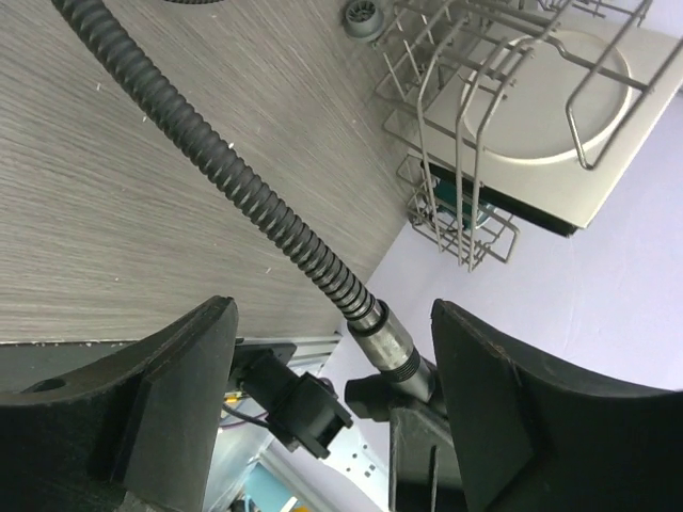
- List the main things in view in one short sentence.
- In view are a dark ribbed hose with a metal end, a wire rack holding a pale panel, a small round grey part, a grey wood-grain surface and two dark gripper fingers.
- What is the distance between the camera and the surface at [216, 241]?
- It's about 382 mm away.
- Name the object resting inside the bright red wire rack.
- The wire rack is grey, not red; it holds a pale board with a round disc.
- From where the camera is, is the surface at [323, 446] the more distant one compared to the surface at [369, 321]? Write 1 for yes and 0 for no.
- 1
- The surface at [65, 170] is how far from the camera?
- It's about 238 mm away.
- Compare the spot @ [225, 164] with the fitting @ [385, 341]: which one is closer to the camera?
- That's the spot @ [225, 164].
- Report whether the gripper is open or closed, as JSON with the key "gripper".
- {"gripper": "open"}
